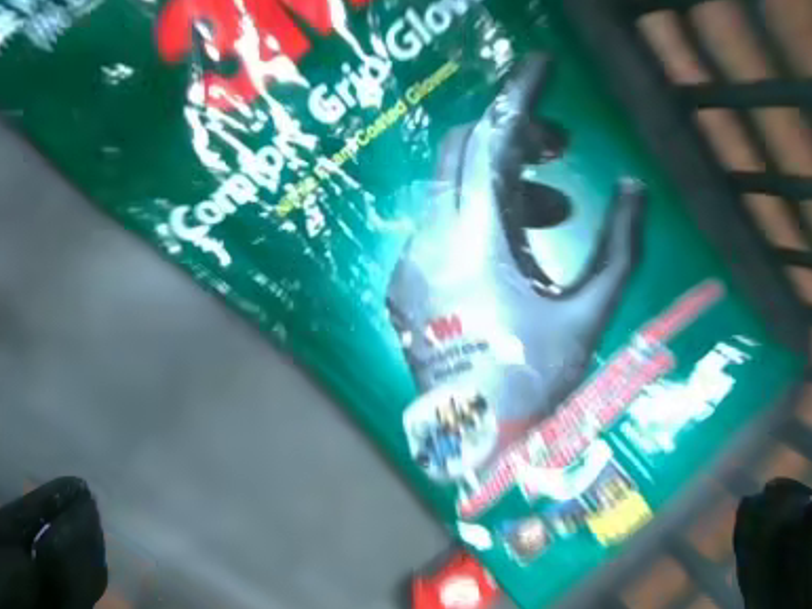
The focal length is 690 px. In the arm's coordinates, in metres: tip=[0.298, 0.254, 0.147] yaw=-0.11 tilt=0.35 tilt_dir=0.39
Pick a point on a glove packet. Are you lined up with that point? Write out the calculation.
Glove packet: pixel (384, 228)
Spot straight below the gripper: (299, 268)
Offset right in the image ≈ 0.027 m
Offset up in the image ≈ 0.011 m
Image right, in the arm's axes = (cos(yaw), sin(yaw)) = (cos(-0.11), sin(-0.11)) = (0.994, -0.110)
Image up, in the arm's axes = (-sin(yaw), cos(yaw)) = (0.110, 0.994)
Move = offset right × image right + offset up × image up = 0.027 × (0.994, -0.110) + 0.011 × (0.110, 0.994) = (0.028, 0.008) m
New position = tip + move = (0.298, 0.254) + (0.028, 0.008) = (0.326, 0.262) m
Length of the move = √(0.028² + 0.008²) = 0.029 m
Lined up (within 0.02 m)? 0.029 ≥ 0.02, so no
